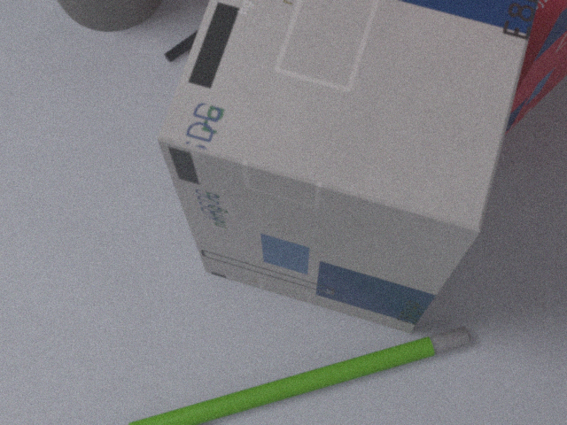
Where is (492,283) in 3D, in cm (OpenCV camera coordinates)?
(7.8, 2.7, 33.8)

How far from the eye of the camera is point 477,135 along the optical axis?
0.214 m

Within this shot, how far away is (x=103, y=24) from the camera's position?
0.364 metres

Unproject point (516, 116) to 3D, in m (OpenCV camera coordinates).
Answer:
(0.087, -0.036, 0.340)

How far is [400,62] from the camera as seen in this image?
0.220 meters

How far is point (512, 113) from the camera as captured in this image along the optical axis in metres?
0.325

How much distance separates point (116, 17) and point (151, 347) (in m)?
0.131

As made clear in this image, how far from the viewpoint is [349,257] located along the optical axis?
26.0 centimetres

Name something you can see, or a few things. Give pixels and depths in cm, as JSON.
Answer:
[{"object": "box", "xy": [344, 143], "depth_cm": 21.4}]

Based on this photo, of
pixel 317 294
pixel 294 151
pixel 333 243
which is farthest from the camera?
pixel 317 294

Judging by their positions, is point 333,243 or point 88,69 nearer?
point 333,243

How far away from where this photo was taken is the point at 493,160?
0.696 feet

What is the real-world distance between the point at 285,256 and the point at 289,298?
0.192 ft

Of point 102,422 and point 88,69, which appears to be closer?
point 102,422

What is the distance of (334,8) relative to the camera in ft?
0.737

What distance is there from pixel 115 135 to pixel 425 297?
0.147m

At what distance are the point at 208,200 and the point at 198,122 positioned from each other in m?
0.039

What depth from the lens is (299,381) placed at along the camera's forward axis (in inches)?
12.62
